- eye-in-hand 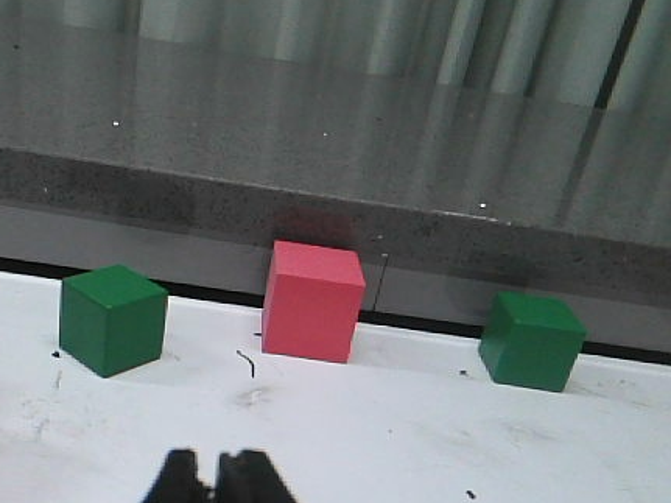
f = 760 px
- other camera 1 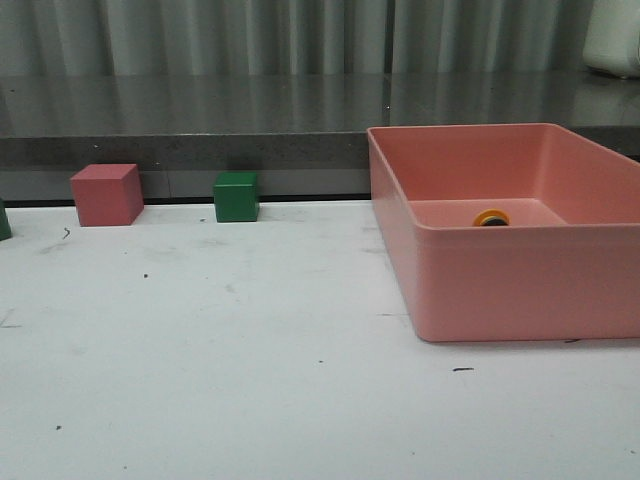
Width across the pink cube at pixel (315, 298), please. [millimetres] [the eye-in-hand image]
Approximately 65 mm
